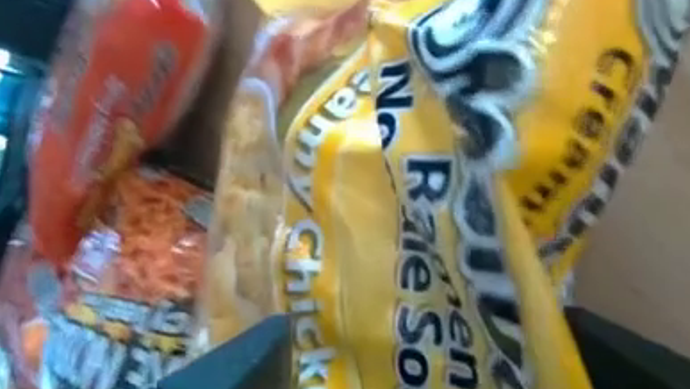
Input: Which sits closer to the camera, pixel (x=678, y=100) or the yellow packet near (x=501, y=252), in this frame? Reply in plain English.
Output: In this photo, of pixel (x=678, y=100) and the yellow packet near (x=501, y=252), the one closer to the camera is the yellow packet near (x=501, y=252).
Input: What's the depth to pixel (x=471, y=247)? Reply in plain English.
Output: The estimated depth of pixel (x=471, y=247) from the camera is 77 mm.
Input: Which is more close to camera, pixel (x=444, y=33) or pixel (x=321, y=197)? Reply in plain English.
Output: Comparing pixel (x=444, y=33) and pixel (x=321, y=197), the smaller distance from the camera belongs to pixel (x=444, y=33).
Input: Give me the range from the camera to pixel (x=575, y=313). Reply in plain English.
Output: In camera coordinates, pixel (x=575, y=313) has a depth of 98 mm.
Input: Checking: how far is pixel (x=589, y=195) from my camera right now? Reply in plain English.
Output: The estimated depth of pixel (x=589, y=195) from the camera is 79 mm.
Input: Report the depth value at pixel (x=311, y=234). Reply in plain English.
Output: Pixel (x=311, y=234) has a depth from the camera of 109 mm.
